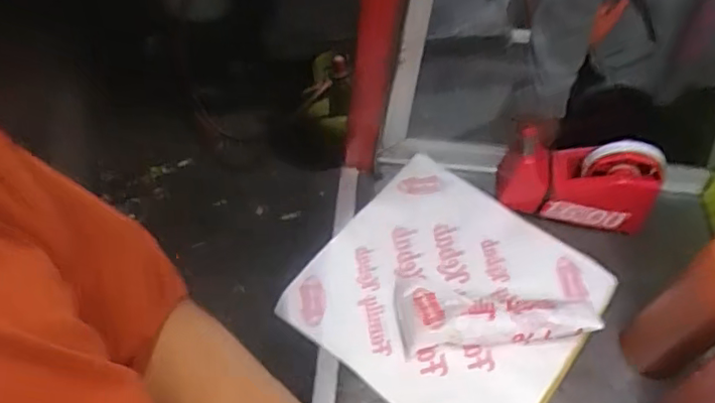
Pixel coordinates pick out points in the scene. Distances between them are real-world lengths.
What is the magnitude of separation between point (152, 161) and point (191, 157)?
0.428 ft

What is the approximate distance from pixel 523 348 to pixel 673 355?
12.9 cm

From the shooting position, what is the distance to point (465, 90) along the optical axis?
93.3 centimetres

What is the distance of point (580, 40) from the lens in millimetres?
1051

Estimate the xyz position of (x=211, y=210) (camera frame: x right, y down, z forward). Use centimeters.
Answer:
(-48.8, 2.9, 203.4)

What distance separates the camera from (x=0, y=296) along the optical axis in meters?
0.246

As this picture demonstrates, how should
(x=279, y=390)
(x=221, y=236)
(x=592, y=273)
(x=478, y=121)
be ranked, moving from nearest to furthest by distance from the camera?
1. (x=279, y=390)
2. (x=592, y=273)
3. (x=478, y=121)
4. (x=221, y=236)

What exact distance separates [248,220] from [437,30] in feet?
4.331

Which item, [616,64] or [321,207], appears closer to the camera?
[616,64]

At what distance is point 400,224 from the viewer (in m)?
0.659

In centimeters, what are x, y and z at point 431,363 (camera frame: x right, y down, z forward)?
(7.0, 15.2, 57.0)

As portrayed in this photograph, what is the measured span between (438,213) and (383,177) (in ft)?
0.255

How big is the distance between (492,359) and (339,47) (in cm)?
145.6

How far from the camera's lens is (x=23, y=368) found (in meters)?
0.241

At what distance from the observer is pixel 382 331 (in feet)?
1.918

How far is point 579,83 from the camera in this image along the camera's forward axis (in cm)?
112.2

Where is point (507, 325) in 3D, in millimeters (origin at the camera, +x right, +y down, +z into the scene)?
(139, 116, 565)

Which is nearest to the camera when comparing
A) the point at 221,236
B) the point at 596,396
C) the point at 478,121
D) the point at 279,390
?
the point at 279,390

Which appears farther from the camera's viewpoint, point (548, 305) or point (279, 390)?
point (548, 305)

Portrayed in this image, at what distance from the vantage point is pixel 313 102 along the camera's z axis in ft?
6.656

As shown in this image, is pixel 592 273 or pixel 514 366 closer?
pixel 514 366

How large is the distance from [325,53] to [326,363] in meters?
1.498

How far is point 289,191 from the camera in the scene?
205.2cm
